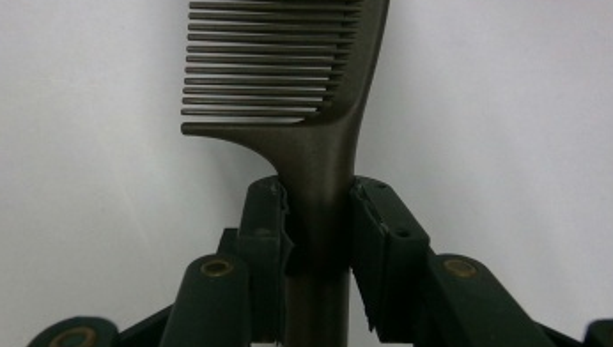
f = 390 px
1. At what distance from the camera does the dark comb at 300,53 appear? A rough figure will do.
about 9 centimeters
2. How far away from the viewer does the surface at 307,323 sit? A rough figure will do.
about 9 centimeters
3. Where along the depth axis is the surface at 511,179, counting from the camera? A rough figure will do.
about 15 centimeters
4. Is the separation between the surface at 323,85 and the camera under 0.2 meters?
yes
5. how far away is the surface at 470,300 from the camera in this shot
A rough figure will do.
about 6 centimeters
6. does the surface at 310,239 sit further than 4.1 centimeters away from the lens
yes
